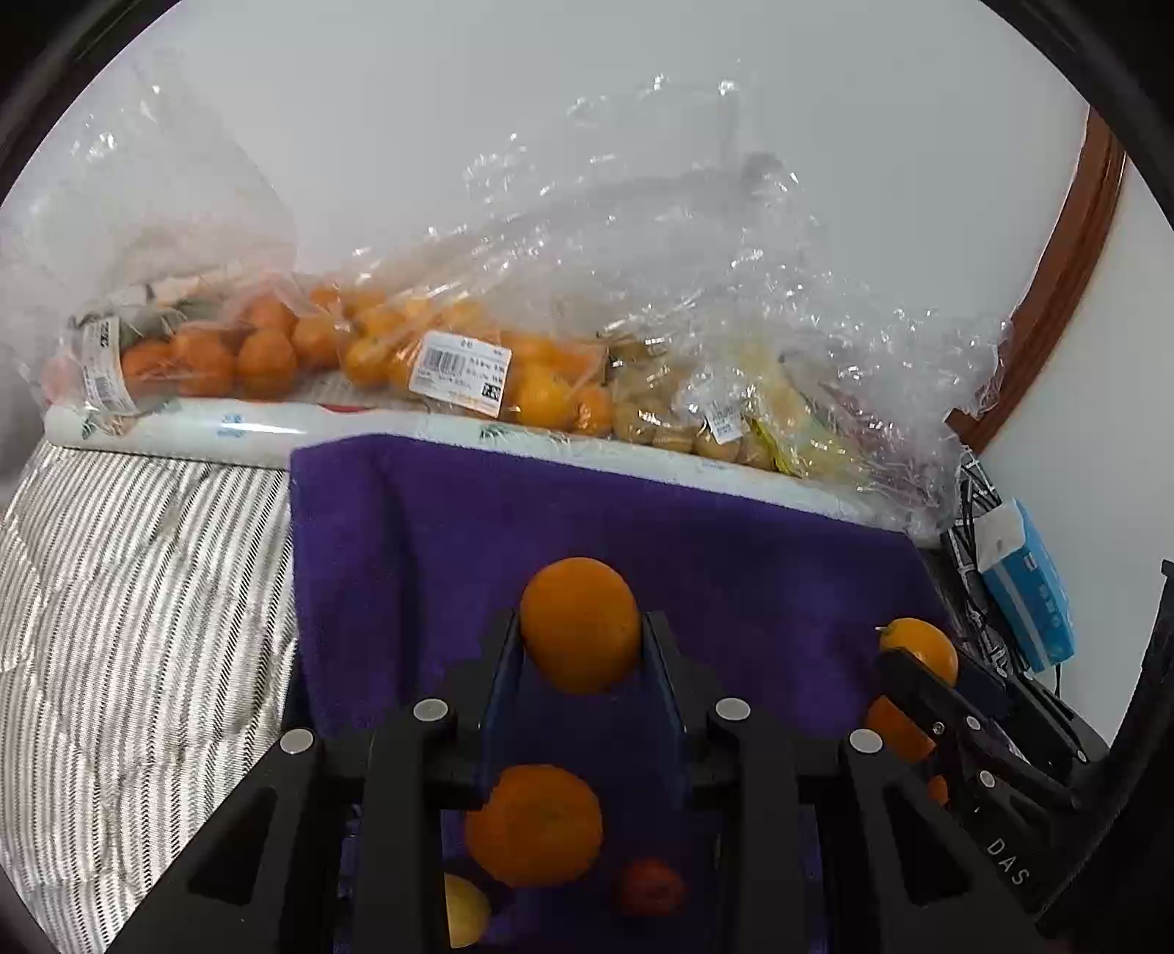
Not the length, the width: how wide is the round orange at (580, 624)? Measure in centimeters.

3.0 cm.

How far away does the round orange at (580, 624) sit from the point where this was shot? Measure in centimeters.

10.4 cm.

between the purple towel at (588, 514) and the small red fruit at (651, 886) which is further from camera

The purple towel.

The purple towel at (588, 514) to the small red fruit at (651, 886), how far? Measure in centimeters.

14.9 cm.

